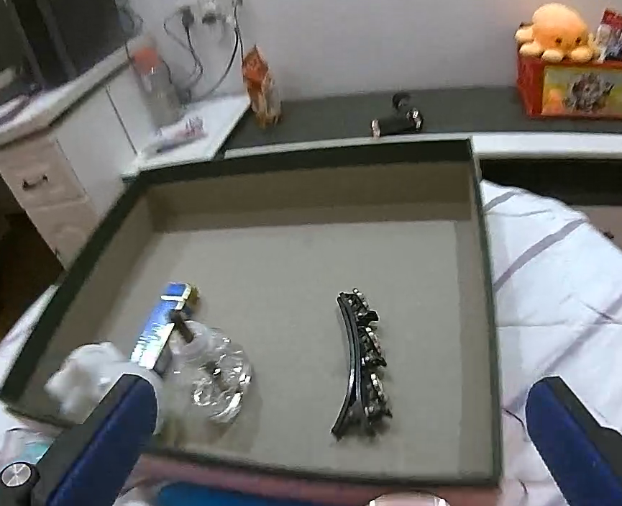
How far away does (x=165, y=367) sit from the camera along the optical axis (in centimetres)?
27.1

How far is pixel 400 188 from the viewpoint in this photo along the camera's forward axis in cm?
32.6

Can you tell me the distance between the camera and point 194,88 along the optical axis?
135.3 centimetres

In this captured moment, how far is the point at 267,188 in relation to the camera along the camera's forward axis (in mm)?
355

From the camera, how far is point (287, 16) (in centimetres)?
114.3

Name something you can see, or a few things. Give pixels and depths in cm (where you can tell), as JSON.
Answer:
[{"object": "glass bottle", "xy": [213, 374]}, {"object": "dark-rimmed tray", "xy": [490, 337], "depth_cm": 18.4}, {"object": "black hair clip", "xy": [362, 374], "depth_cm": 22.7}, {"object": "blue lighter", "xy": [163, 330]}]

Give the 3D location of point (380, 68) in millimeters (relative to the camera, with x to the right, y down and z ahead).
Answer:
(197, -536, 1197)

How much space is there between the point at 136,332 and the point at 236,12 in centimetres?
114.9

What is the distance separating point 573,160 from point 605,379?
84.6 cm

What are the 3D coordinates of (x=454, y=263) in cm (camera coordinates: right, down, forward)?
(9.5, 0.7, 28.4)

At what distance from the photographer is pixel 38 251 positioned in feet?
6.092

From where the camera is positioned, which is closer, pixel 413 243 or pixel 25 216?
pixel 413 243

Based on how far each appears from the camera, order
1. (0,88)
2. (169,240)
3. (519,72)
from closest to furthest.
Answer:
(169,240) < (519,72) < (0,88)

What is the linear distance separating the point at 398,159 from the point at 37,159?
1032 millimetres

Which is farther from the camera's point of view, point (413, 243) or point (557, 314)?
point (413, 243)

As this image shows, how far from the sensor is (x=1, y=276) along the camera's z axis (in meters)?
1.799

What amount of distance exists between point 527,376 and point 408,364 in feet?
0.221

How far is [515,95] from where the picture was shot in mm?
1079
